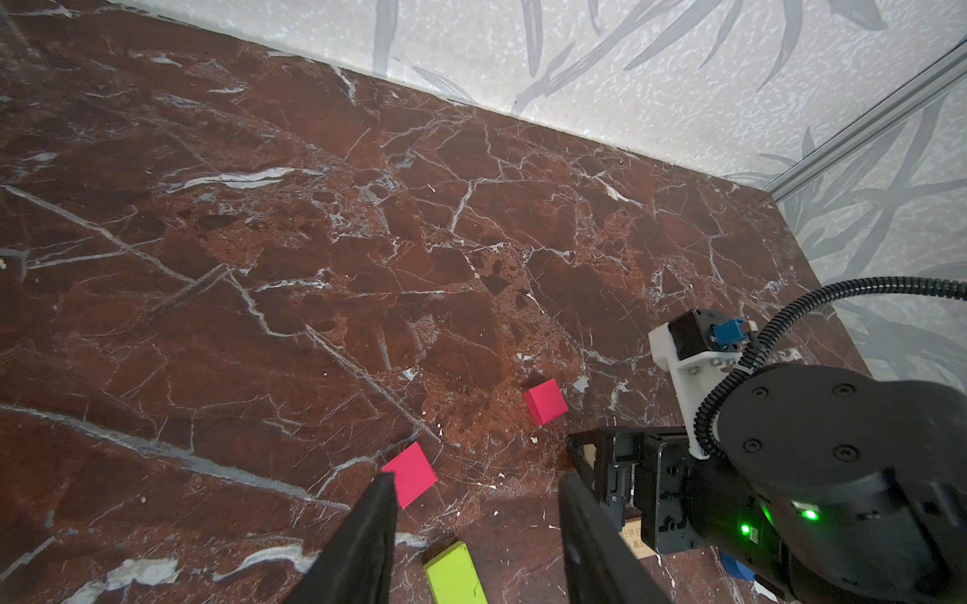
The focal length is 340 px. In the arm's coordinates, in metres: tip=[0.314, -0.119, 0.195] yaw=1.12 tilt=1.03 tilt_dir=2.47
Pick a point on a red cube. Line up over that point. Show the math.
Red cube: pixel (414, 476)
Going straight down, the gripper lands at: (388, 506)
Error right in the image ≈ 0.014 m
Error up in the image ≈ 0.017 m
Image right, in the arm's axes = (cos(yaw), sin(yaw)) = (cos(1.12), sin(1.12)) = (0.436, 0.900)
Image up, in the arm's axes = (-sin(yaw), cos(yaw)) = (-0.900, 0.436)
Move = error right × image right + error up × image up = 0.014 × (0.436, 0.900) + 0.017 × (-0.900, 0.436) = (-0.009, 0.020) m
Target = tip + move = (0.314, -0.119) + (-0.009, 0.020) = (0.305, -0.099) m
Length of the move = √((-0.009)² + 0.020²) = 0.022 m
Already lined up (within 0.02 m)? 0.022 ≥ 0.02, so no
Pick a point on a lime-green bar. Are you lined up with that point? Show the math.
Lime-green bar: pixel (451, 573)
Going straight down, the gripper lands at: (388, 506)
Error right in the image ≈ 0.045 m
Error up in the image ≈ -0.037 m
Image right, in the arm's axes = (cos(yaw), sin(yaw)) = (cos(1.12), sin(1.12)) = (0.436, 0.900)
Image up, in the arm's axes = (-sin(yaw), cos(yaw)) = (-0.900, 0.436)
Move = error right × image right + error up × image up = 0.045 × (0.436, 0.900) + (-0.037) × (-0.900, 0.436) = (0.053, 0.024) m
Target = tip + move = (0.314, -0.119) + (0.053, 0.024) = (0.367, -0.095) m
Length of the move = √(0.053² + 0.024²) = 0.058 m
Lined up (within 0.02 m)? 0.058 ≥ 0.02, so no
